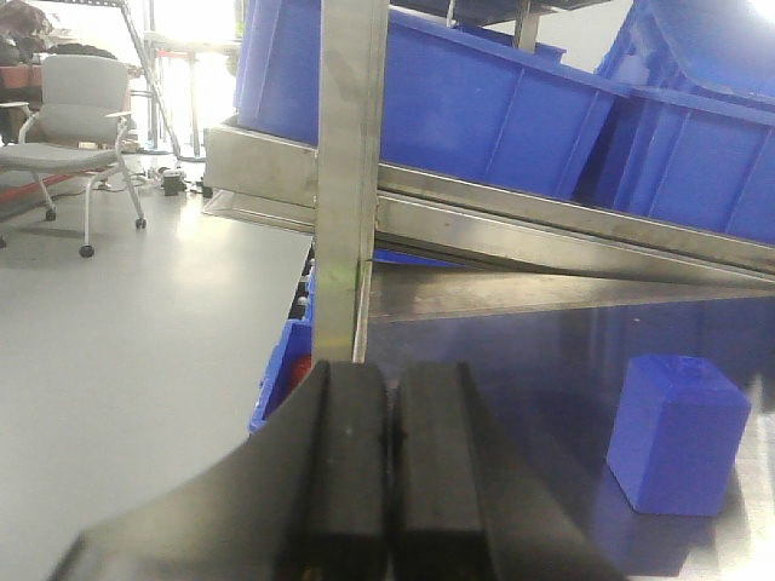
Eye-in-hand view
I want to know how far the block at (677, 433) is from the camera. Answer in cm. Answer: 30.4
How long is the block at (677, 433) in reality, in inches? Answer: 3.3
